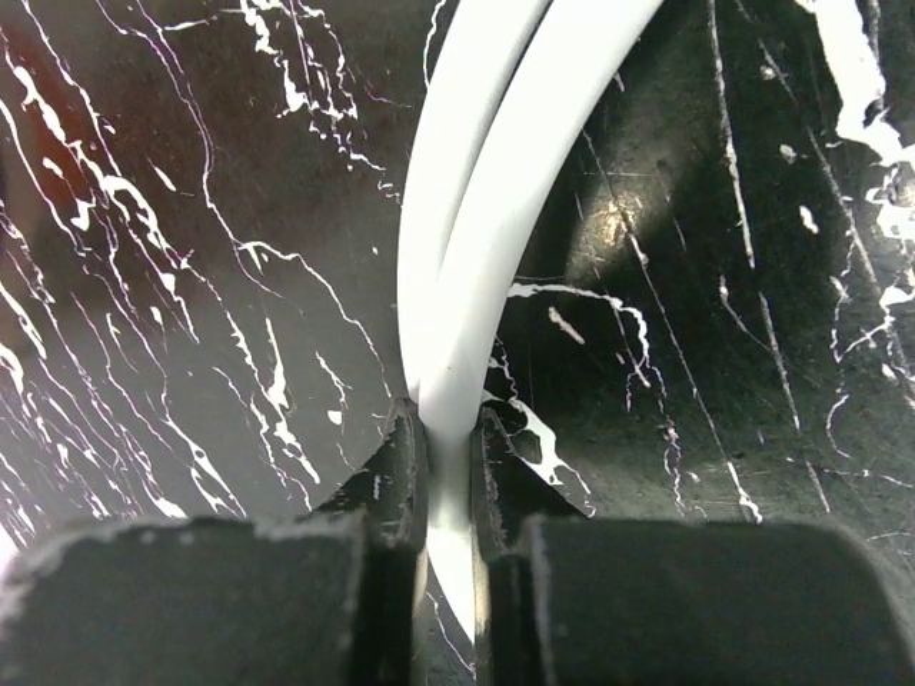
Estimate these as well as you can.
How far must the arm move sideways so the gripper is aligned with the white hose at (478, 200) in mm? Centering the tool tip on the white hose at (478, 200) calls for a sideways translation of 5 millimeters right.
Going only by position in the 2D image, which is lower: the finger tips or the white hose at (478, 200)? The finger tips are lower in the 2D image.
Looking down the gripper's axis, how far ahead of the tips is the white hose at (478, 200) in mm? The approach-axis offset between the TCP and the white hose at (478, 200) is 6 millimeters.
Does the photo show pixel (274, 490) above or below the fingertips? In the photo, pixel (274, 490) is below the fingertips.
